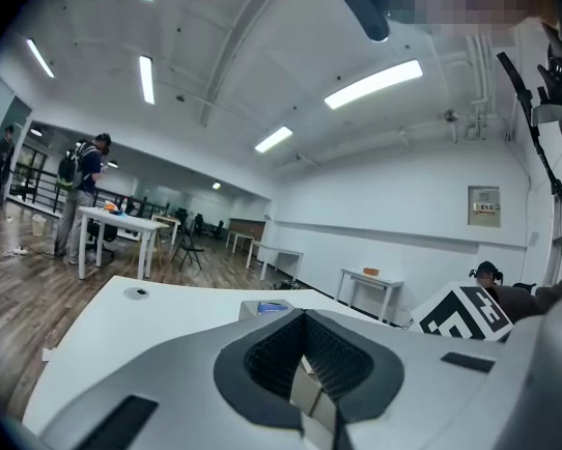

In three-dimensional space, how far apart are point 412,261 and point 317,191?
about 250 cm
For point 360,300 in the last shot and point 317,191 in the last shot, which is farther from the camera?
point 317,191 in the last shot
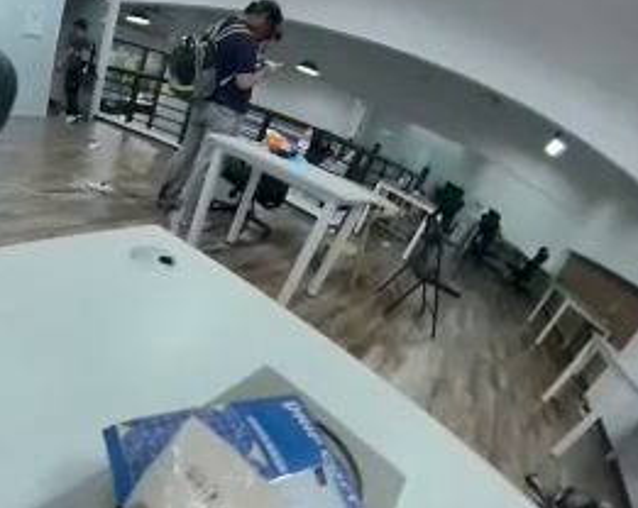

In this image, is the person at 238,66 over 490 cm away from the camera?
no
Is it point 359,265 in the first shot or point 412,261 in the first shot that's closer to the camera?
point 412,261 in the first shot
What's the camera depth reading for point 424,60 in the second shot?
about 404 cm
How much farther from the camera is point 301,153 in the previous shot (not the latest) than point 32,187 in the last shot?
129 cm
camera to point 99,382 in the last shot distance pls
about 23 cm
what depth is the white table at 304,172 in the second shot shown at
about 211 cm
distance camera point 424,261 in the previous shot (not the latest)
about 163 cm
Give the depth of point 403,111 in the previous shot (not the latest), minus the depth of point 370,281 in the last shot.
-175 cm
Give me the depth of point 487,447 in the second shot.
about 203 cm
